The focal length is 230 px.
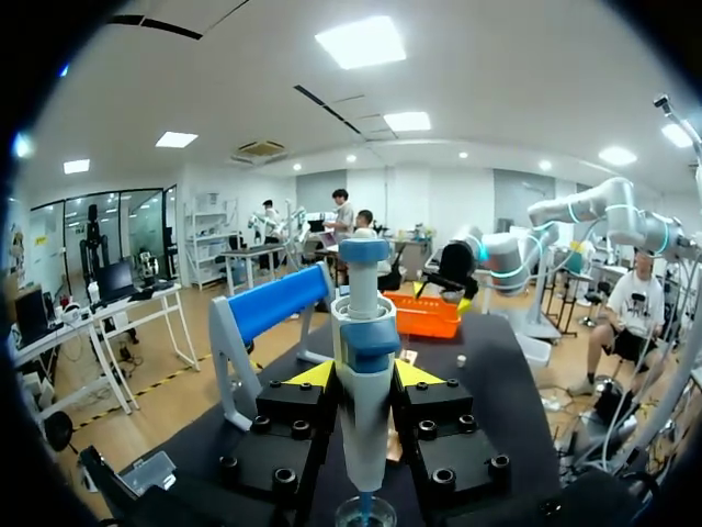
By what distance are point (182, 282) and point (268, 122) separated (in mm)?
3604

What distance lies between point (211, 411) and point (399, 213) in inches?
211.98

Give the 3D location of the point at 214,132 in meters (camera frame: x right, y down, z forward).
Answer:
(-2.184, -2.102, 2.461)

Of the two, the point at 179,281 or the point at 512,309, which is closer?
the point at 512,309

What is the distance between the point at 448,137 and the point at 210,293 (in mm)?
4956

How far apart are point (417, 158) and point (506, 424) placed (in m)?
5.12

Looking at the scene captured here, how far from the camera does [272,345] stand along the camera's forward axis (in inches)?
81.29

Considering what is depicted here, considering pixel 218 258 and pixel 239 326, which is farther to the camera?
pixel 218 258

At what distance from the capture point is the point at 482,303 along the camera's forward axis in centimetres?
300.5

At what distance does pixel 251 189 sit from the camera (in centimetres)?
507.2

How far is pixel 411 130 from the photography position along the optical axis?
3.18m

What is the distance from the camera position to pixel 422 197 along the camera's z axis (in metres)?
5.05

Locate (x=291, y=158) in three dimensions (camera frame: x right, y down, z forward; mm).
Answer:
(-1458, -2386, 4245)

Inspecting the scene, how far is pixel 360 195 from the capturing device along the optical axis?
5779 millimetres

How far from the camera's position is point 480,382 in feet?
1.55

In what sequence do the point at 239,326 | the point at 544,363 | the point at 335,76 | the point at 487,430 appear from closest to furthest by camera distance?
the point at 239,326 → the point at 487,430 → the point at 544,363 → the point at 335,76

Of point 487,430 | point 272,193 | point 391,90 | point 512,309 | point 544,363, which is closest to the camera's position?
point 487,430

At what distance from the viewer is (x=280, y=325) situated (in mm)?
2483

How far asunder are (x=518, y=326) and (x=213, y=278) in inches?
199.15

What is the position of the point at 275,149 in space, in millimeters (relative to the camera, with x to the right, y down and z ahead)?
(-1658, -2398, 3823)

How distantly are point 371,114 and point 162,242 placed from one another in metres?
5.26

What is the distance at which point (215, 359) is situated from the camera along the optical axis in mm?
299

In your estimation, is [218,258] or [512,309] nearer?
[512,309]
